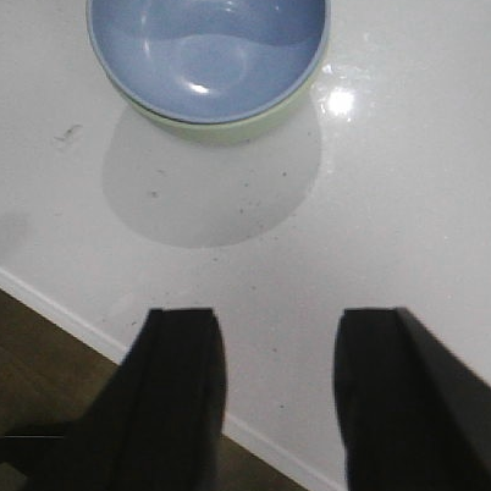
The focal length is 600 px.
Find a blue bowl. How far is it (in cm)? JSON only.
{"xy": [208, 4], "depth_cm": 39.4}
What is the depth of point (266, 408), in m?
0.318
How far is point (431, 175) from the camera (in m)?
0.370
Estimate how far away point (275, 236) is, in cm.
35.8
